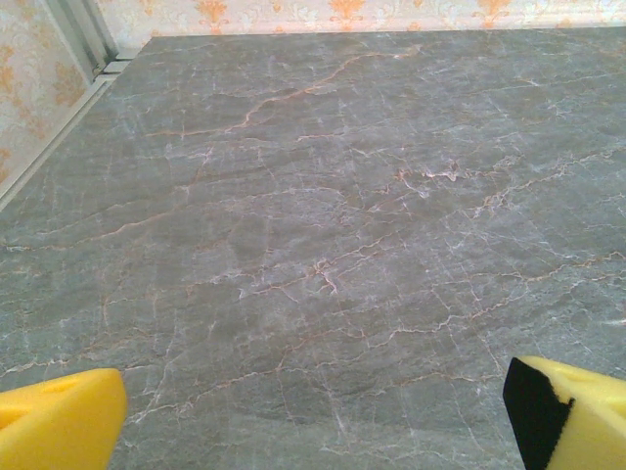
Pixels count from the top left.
What's the distance from my viewpoint to the spot at (x=67, y=396)? [inches] Format: JSON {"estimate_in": 2.9}
Is the separation between the spot at (x=115, y=321) and the camera under 13 inches? Format: JSON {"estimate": true}
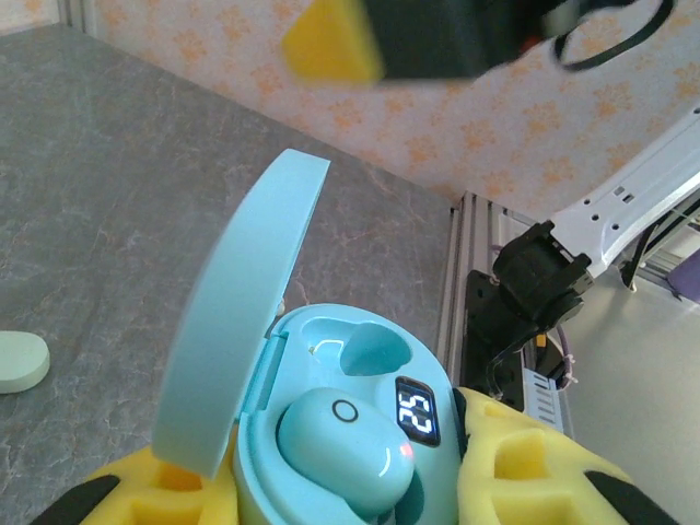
What's the distance from my viewpoint to the spot at (x=482, y=350)? [inches] Format: JSON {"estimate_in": 18.8}
Is the separation between the spot at (x=312, y=235) and the camera under 43 inches? Format: JSON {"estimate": true}
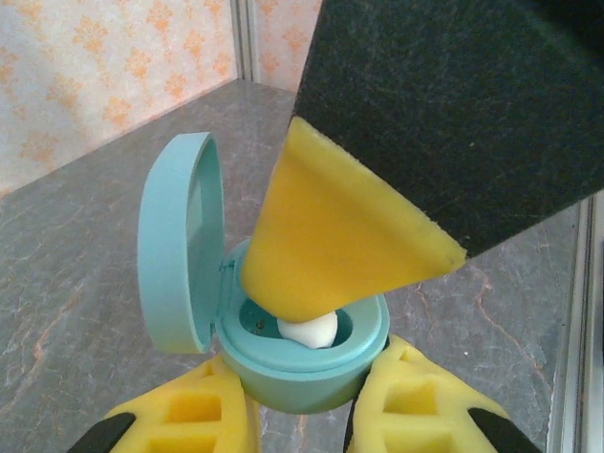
What's the distance from my viewpoint to the spot at (x=191, y=157)? [inches] Format: JSON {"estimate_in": 3.0}
Is the separation between the spot at (x=591, y=223) and the camera under 30 inches? Format: JSON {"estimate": true}
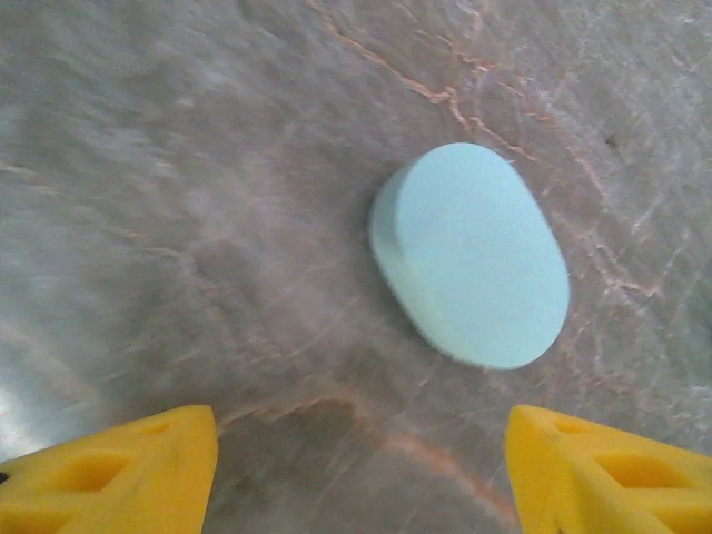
What's the distance from my viewpoint to the spot at (x=347, y=412)? [inches] Format: JSON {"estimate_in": 4.6}
Is the separation between the spot at (x=409, y=172) and the camera under 2 inches? Format: JSON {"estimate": false}
